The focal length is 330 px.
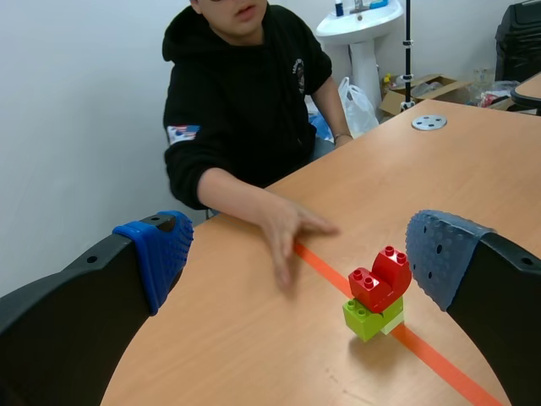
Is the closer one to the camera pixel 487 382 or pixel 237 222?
pixel 487 382

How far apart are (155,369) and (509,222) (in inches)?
20.82

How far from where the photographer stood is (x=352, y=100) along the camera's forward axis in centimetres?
203.1

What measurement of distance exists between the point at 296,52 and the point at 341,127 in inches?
10.64

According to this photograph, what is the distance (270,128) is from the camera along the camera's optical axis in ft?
2.783

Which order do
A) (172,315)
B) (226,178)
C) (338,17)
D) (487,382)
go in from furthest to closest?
(338,17) > (226,178) > (172,315) > (487,382)

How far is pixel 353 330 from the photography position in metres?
0.367

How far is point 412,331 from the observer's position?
38.1 cm

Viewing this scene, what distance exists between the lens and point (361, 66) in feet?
7.898

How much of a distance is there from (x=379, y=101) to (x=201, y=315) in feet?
8.116

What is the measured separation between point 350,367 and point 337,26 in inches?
92.63

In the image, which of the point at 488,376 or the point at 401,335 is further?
the point at 401,335

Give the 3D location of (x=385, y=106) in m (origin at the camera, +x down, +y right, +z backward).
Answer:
(-0.747, 0.814, -2.393)

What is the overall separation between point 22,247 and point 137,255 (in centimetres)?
93.3

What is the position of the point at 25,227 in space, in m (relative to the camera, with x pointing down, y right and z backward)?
(0.044, -0.615, -0.817)

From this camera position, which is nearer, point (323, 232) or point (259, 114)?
point (323, 232)

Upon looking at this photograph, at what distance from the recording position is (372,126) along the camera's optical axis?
2.111 m

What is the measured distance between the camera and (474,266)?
0.090 m

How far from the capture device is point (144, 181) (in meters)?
1.010

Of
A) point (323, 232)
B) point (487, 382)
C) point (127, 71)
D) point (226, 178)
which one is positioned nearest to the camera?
point (487, 382)

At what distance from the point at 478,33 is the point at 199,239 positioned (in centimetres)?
270.7

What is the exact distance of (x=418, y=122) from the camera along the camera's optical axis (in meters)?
0.793

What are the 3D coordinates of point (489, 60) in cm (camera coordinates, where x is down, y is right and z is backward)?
(-111.0, 161.3, -244.6)
